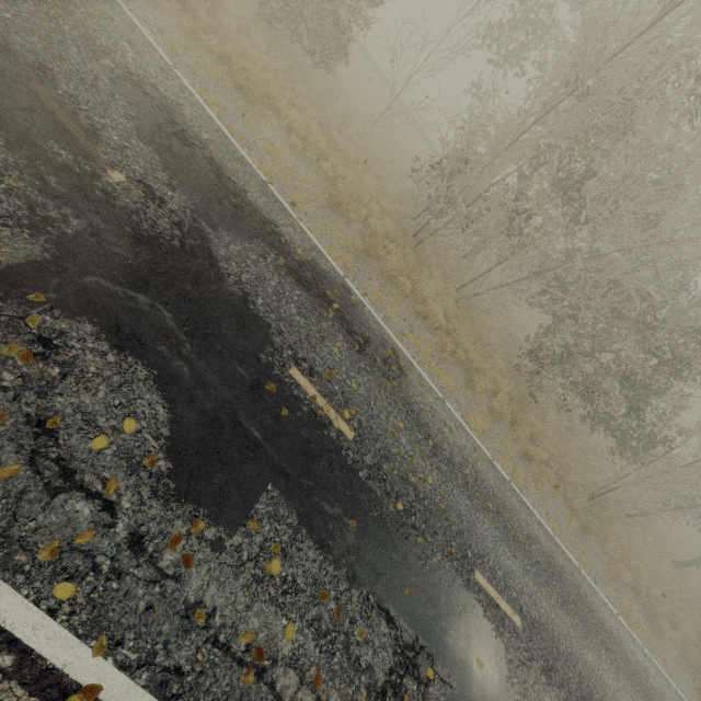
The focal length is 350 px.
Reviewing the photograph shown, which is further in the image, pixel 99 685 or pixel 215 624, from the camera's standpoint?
pixel 215 624

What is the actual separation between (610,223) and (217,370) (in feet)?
43.9

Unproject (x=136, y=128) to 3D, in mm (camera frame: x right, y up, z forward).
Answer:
(-3363, 3483, 5504)

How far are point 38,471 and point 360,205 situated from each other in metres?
10.8

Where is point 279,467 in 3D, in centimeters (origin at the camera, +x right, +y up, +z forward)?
(-90, -149, 448)

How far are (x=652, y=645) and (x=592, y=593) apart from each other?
523 centimetres

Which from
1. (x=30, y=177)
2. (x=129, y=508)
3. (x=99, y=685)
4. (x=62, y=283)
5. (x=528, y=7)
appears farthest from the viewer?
(x=528, y=7)

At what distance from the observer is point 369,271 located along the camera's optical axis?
392 inches

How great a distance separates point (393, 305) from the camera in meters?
9.80

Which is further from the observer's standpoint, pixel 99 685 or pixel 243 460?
pixel 243 460

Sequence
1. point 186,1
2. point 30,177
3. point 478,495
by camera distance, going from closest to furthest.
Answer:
point 30,177 → point 478,495 → point 186,1

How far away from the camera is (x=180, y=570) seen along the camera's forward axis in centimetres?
326

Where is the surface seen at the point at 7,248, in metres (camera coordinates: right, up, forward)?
(-3.38, 1.01, 3.45)

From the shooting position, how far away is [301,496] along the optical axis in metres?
4.50

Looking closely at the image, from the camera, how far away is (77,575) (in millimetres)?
2785

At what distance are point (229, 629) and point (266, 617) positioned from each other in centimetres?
40

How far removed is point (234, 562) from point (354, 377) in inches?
142

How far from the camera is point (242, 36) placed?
1066 centimetres

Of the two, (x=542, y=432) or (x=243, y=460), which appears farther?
(x=542, y=432)

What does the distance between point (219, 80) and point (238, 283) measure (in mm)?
6702

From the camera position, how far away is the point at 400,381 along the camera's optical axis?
7777 mm

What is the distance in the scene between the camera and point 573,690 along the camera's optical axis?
6816 millimetres

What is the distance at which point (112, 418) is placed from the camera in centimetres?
343
